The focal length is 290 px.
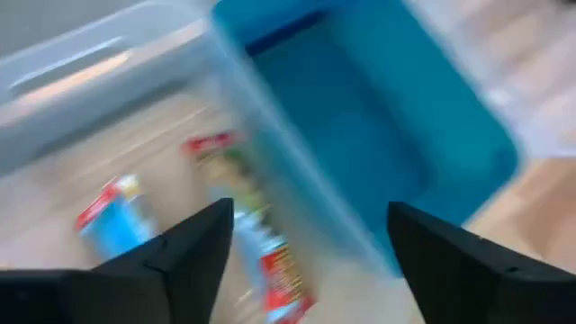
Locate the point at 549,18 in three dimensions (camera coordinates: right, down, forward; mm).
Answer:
(286, -161, 318)

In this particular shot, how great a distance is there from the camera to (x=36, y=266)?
17.7 centimetres

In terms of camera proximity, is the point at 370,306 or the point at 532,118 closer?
the point at 370,306

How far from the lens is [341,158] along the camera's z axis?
0.234 m

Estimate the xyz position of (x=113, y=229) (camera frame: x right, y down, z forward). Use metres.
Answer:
(-0.113, 0.041, 0.185)

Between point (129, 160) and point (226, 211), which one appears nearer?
point (226, 211)

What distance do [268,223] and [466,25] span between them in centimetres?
27.9

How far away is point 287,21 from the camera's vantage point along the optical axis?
0.756ft

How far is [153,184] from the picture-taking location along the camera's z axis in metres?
0.201

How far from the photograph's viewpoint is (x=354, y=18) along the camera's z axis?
229 mm

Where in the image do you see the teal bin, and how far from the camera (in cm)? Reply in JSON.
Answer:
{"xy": [378, 135], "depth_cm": 24.5}

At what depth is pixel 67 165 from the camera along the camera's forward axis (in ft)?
0.635

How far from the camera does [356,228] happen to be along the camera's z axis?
0.148 m

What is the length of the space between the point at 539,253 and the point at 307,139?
0.226 m

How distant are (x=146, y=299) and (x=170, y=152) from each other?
170mm

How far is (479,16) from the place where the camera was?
0.298m

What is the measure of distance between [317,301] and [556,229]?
230 millimetres

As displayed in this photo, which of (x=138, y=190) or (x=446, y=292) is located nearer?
(x=446, y=292)
